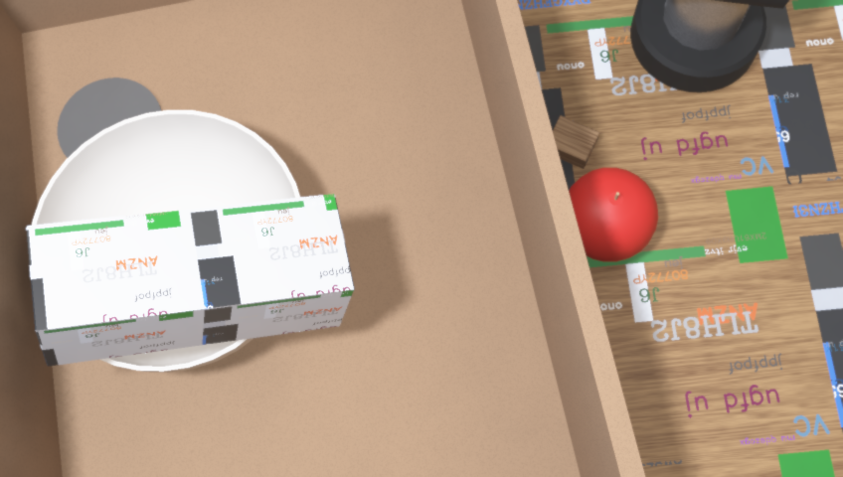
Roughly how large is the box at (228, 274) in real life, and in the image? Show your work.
True size ≈ 19.3 cm
Opposite edges: (32, 296), (348, 261)
Size in pixels = √((348 − 32)² + (296 − 261)²) = 318 px
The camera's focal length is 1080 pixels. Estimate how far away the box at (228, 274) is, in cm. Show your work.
Depth = focal length × true size ÷ size in pixels = 1080 × 19.3 ÷ 318 = 65.5 cm
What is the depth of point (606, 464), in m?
0.662
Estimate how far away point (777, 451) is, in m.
0.792
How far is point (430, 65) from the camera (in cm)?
90.2
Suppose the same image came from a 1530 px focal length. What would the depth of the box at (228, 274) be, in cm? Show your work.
Depth = focal length × true size ÷ size in pixels = 1530 × 19.3 ÷ 318 = 92.9 cm
